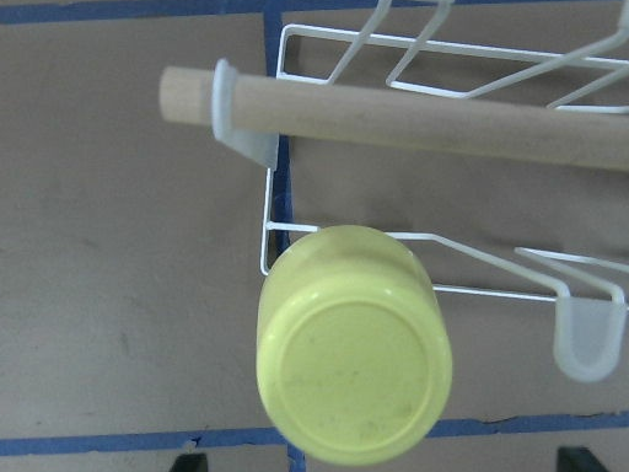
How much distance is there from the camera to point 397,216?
31.4cm

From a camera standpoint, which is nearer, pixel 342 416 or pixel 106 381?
pixel 342 416

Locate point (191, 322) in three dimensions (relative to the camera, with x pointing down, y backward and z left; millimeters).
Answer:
(49, -322, 69)

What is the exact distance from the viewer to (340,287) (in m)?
0.160

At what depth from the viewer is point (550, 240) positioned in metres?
0.312

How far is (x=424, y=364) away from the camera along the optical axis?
6.29 inches

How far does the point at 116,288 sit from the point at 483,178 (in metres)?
0.214

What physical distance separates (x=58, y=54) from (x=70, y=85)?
0.057 feet

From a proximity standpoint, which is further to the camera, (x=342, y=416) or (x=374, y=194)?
(x=374, y=194)

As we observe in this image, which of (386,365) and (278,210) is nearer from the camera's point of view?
(386,365)

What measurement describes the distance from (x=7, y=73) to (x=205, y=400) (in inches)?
8.26

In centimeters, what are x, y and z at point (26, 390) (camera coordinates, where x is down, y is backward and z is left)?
(8.8, -32.7, 16.4)

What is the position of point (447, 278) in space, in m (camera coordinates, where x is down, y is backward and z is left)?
(0.024, -0.315, -0.075)

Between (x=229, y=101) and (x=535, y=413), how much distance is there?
26.7cm

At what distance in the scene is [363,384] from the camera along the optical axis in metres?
0.161

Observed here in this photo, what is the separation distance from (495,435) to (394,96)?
0.247 metres

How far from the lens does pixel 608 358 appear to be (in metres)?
0.160

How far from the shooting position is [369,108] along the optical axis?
14.0 cm

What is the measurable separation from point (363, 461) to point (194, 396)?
7.26 inches

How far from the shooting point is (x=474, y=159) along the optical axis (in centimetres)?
31.2

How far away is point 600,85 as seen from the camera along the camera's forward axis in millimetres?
306
